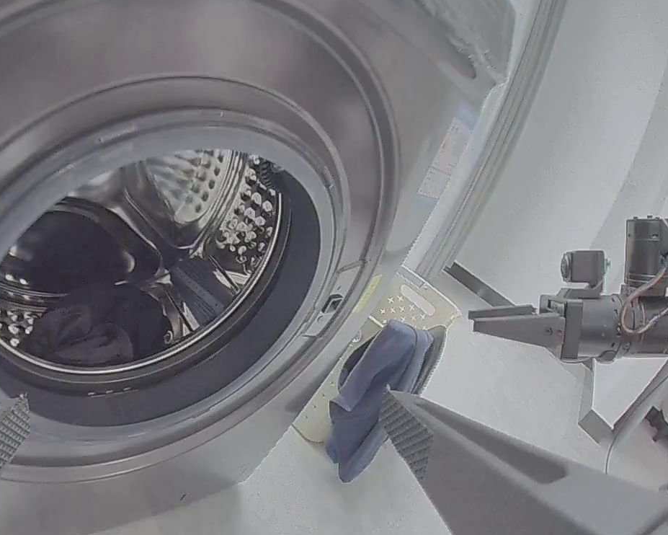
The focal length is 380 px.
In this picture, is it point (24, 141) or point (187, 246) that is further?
point (187, 246)

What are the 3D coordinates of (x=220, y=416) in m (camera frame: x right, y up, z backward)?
(-0.122, -0.176, -0.413)

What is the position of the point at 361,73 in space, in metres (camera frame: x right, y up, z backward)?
(0.025, 0.129, -0.241)

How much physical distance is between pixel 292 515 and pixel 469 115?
0.719 meters

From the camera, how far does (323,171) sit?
28.0 cm

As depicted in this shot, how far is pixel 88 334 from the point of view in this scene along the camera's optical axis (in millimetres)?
394

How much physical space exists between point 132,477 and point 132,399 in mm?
119

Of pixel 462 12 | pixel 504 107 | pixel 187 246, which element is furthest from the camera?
pixel 504 107

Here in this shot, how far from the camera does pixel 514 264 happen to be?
8.004ft

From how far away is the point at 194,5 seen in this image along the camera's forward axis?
0.457ft

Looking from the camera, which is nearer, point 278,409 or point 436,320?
point 278,409

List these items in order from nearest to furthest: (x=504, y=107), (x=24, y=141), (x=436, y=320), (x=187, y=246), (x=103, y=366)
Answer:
(x=24, y=141) → (x=103, y=366) → (x=187, y=246) → (x=436, y=320) → (x=504, y=107)

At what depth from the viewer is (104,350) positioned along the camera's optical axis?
38.1 cm

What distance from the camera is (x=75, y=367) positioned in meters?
0.322

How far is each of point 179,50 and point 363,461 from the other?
0.787 m

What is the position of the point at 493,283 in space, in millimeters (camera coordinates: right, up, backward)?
(1055, -116, -2545)

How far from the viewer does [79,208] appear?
0.421 m

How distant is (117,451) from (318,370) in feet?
0.884

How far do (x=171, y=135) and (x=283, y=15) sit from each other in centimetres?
9.1

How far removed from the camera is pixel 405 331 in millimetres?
696

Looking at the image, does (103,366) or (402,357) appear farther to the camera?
(402,357)

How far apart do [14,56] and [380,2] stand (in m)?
0.213

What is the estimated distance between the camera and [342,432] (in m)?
0.737
